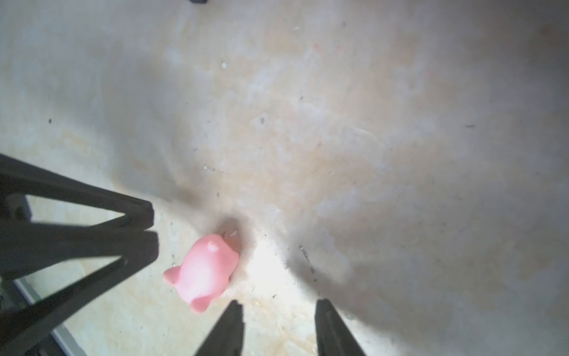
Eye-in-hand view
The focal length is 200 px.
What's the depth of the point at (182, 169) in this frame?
148 millimeters
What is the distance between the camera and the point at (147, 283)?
172 millimeters
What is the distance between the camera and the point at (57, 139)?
216 millimeters
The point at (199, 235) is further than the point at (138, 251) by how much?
46 millimeters
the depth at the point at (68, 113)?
203 millimeters
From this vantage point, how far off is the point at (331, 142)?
106 millimeters
